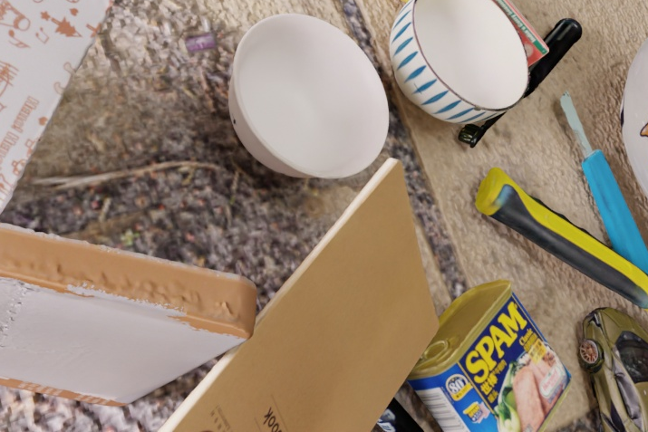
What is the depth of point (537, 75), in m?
0.725
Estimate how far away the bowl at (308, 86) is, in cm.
56.4
